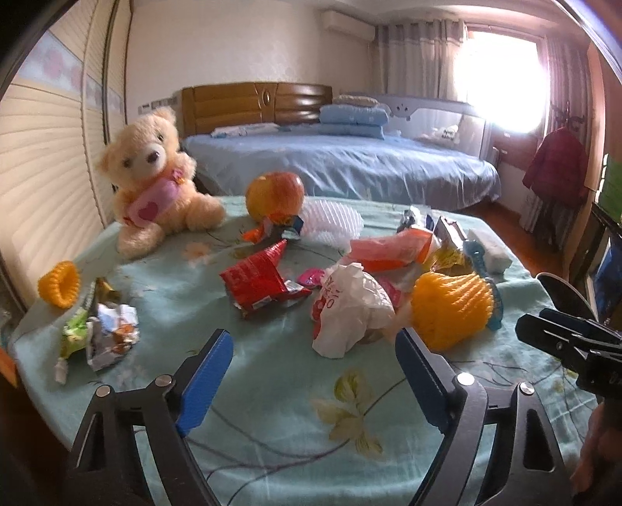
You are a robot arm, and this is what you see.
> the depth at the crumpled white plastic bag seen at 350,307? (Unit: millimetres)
Its depth is about 157 mm.
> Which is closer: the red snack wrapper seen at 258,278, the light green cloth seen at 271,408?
That would be the light green cloth.
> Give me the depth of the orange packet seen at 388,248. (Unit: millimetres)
Roughly 223 mm from the viewpoint.
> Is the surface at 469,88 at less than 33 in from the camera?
No.
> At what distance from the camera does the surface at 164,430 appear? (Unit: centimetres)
Roughly 4.4 cm.
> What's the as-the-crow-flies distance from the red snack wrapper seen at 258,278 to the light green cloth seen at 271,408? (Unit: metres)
About 0.095 m, straight-line.
